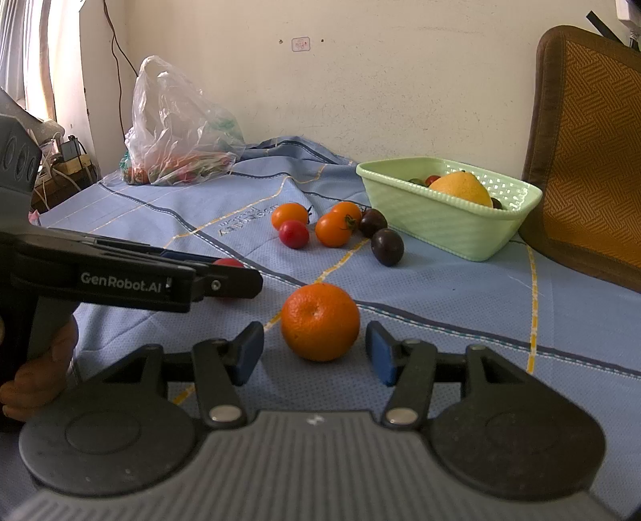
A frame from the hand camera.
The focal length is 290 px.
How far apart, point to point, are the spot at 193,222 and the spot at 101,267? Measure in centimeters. about 23.1cm
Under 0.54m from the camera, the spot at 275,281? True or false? true
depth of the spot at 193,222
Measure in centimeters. about 31.4cm
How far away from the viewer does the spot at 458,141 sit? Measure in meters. about 0.352m
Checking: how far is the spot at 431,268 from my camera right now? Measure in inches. about 8.8in
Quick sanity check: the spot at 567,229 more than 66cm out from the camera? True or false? false
